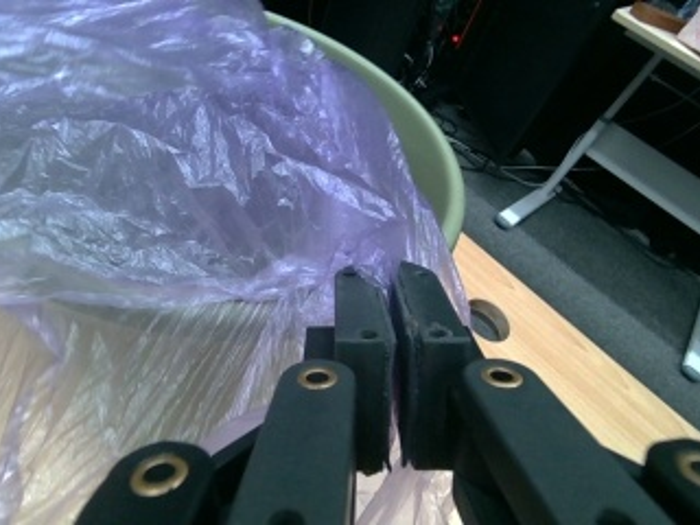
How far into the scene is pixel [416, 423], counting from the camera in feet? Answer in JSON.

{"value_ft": 0.3}

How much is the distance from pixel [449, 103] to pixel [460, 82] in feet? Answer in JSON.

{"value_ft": 0.5}

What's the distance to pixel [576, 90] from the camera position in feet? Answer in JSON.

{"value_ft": 5.5}

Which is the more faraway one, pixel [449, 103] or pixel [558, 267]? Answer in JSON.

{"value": "pixel [449, 103]"}

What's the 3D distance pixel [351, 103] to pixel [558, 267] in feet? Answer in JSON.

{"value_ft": 5.5}

